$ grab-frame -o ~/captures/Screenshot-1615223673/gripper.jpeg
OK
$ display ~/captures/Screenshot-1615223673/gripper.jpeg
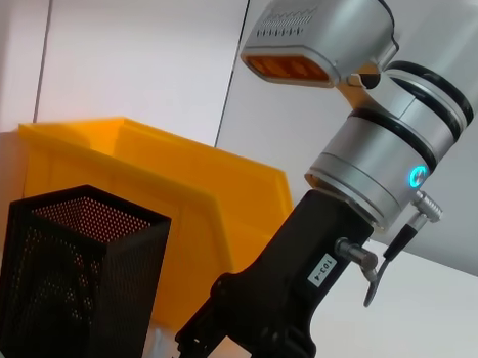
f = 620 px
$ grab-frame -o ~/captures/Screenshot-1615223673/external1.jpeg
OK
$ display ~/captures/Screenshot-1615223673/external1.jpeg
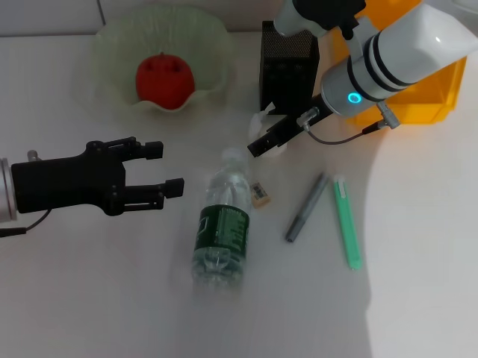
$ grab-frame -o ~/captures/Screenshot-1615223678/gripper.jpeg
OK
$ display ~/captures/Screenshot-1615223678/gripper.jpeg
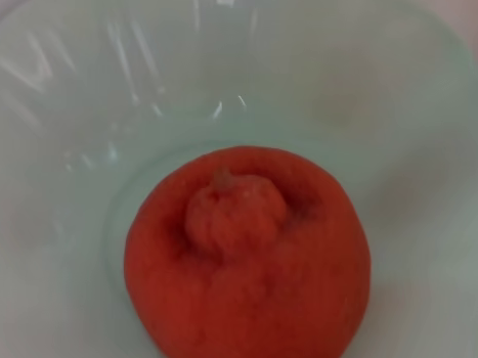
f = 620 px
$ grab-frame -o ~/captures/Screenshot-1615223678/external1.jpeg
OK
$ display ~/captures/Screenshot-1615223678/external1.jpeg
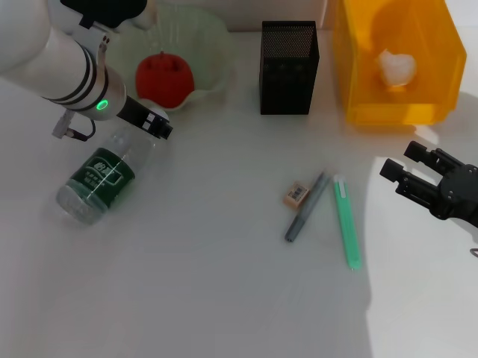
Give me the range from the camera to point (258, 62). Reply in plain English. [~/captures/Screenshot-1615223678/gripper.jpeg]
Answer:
Looks like 28.2 cm.
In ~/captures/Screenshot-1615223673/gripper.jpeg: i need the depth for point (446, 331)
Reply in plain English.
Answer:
It's 60.8 cm away.
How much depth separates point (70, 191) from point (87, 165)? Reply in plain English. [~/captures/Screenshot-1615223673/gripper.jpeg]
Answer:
6.4 cm farther.
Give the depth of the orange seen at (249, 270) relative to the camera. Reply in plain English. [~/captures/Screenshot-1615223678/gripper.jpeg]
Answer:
Close to 18.3 cm.
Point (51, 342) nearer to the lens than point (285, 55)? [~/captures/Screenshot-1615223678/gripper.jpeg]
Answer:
Yes.
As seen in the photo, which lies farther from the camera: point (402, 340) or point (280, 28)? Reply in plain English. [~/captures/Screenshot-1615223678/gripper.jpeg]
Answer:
Point (280, 28) is farther.
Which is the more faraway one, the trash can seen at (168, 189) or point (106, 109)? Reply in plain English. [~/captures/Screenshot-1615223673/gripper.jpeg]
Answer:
The more distant is point (106, 109).
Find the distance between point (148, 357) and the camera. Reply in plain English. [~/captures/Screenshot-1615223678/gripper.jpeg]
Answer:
I'd estimate 22.8 cm.
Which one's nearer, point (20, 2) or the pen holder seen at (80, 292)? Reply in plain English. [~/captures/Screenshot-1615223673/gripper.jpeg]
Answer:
Closer: the pen holder seen at (80, 292)
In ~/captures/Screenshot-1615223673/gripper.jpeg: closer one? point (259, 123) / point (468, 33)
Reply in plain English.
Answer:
Going with point (468, 33).
